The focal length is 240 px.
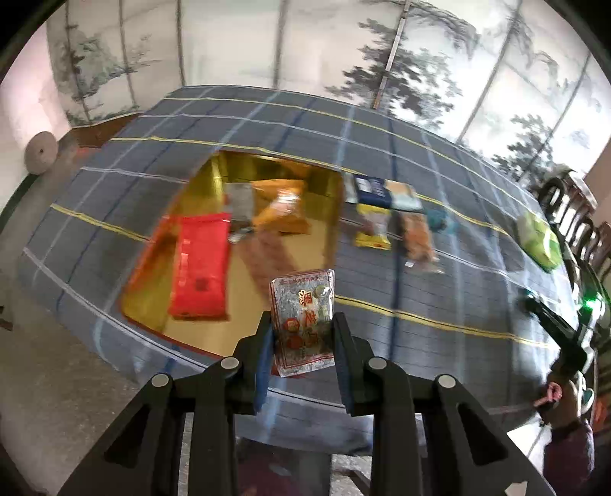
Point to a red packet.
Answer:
(201, 267)

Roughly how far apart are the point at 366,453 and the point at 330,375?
0.10m

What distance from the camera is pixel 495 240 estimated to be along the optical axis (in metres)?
0.34

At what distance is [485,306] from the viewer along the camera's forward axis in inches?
10.35

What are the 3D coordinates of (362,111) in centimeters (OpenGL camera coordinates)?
(15.4, 39.5, -52.5)

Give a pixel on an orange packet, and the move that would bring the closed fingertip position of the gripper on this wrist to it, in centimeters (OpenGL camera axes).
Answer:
[283,206], offset (-2.4, 9.4, -13.1)

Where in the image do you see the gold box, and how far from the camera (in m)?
(325,214), 0.303 m

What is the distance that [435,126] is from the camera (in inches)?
35.60

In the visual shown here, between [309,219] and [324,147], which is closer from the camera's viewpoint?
[309,219]

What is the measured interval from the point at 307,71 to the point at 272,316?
1.14 meters

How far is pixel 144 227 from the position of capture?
0.847 ft

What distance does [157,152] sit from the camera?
343 mm

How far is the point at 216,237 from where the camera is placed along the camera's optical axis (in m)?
0.23

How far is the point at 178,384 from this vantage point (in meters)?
0.07

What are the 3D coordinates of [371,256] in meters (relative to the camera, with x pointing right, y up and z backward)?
(0.081, 0.003, -0.278)

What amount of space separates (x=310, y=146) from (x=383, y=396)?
40.9 cm

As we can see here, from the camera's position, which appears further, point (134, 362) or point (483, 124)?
point (483, 124)

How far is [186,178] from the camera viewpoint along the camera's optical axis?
312mm

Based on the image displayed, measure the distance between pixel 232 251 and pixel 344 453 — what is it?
0.800 ft

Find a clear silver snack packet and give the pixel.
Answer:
(304,305)

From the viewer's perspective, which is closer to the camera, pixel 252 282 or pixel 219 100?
pixel 252 282
